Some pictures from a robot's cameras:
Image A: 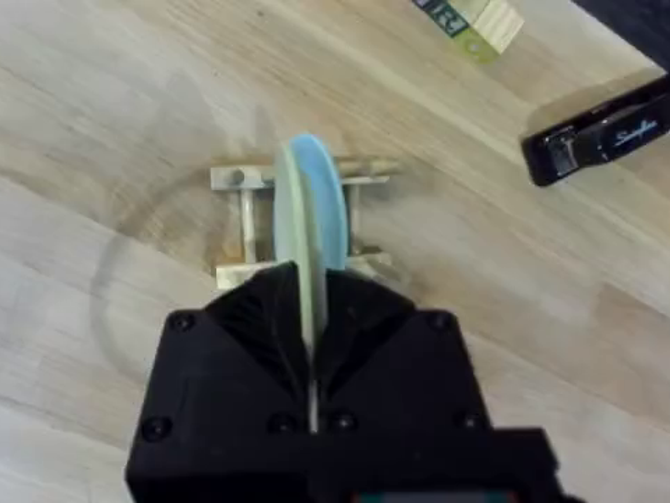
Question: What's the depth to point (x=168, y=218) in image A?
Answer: approx. 344 mm

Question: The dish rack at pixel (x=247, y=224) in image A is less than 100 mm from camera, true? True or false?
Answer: false

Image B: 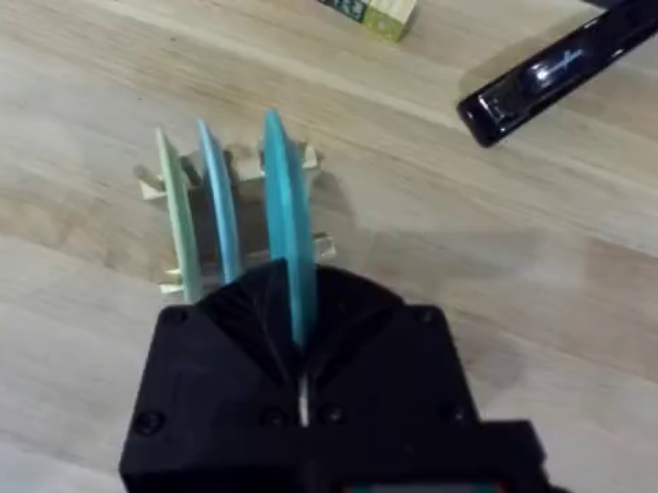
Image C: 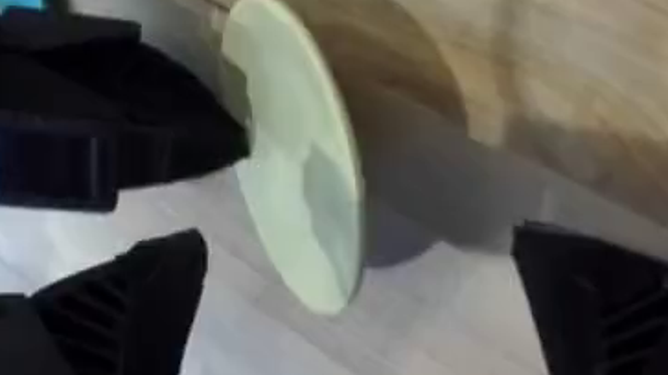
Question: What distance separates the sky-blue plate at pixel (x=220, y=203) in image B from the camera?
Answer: approx. 249 mm

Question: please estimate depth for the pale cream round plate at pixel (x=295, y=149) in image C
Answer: approx. 244 mm

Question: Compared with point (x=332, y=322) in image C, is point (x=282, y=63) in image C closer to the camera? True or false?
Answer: true

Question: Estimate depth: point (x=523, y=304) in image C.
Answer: approx. 240 mm

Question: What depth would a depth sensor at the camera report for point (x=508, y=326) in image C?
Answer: approx. 248 mm

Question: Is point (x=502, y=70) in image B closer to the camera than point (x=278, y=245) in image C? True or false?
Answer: false

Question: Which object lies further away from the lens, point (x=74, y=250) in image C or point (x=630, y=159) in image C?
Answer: point (x=74, y=250) in image C

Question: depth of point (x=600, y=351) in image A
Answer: approx. 458 mm

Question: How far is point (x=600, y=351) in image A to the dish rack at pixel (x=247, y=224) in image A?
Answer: approx. 328 mm

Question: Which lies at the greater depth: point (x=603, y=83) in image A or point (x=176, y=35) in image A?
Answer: point (x=603, y=83) in image A

